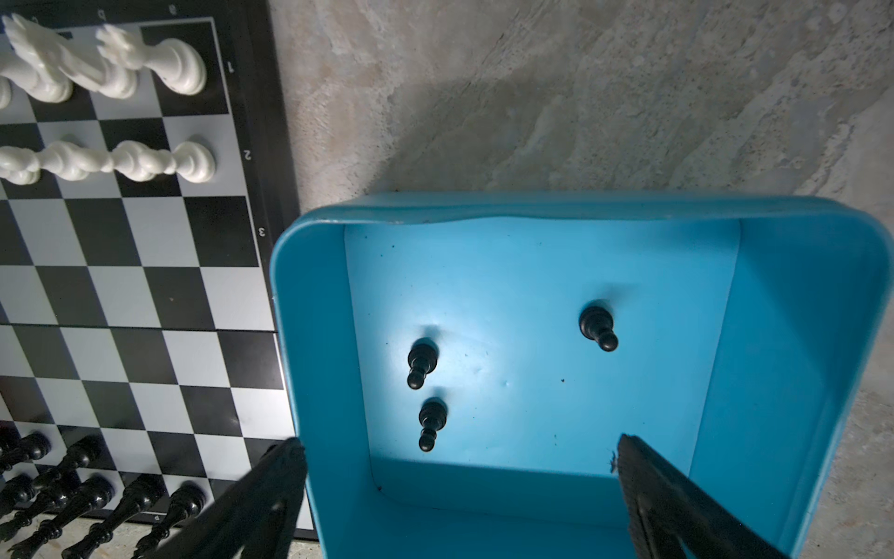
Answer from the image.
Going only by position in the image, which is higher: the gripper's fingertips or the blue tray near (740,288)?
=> The blue tray near (740,288).
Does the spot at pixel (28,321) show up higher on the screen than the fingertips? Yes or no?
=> Yes.
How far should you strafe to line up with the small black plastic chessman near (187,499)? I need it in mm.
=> 167 millimetres left.
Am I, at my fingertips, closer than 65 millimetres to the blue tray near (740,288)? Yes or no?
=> No.
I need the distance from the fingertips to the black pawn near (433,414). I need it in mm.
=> About 84 millimetres.
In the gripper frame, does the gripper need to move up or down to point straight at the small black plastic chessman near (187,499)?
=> Down.
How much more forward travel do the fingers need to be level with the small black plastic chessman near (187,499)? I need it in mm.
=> About 55 millimetres.
